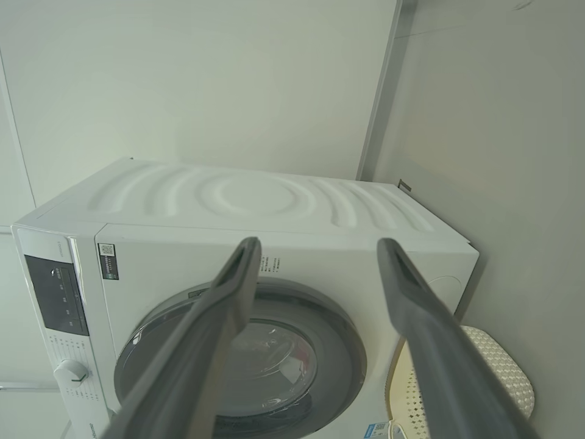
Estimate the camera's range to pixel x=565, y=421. 38.3cm
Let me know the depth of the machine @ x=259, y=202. 65.9cm
